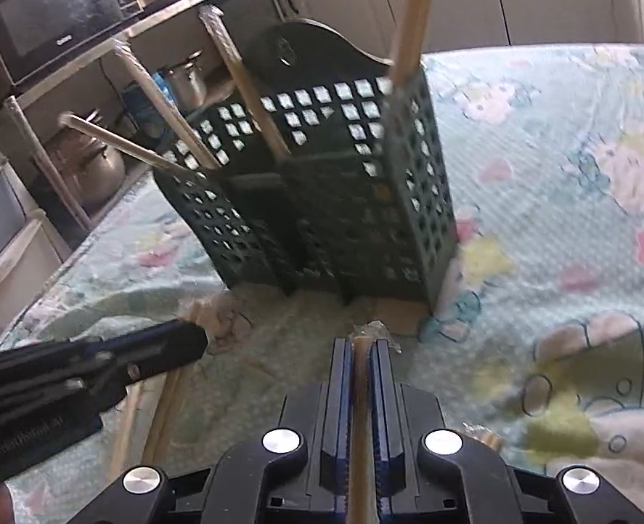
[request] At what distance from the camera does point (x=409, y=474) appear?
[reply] Approx. 7.3 cm
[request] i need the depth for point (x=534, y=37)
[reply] Approx. 131.9 cm
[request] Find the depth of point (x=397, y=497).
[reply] Approx. 6.7 cm
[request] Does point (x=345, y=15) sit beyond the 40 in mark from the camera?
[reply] Yep
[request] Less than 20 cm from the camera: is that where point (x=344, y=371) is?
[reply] Yep
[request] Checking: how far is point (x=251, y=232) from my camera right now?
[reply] Approx. 28.7 cm
